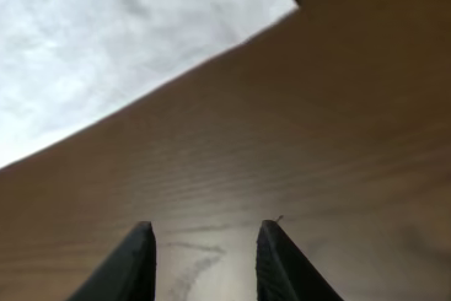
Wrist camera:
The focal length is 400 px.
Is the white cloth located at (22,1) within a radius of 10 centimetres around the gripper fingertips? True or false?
False
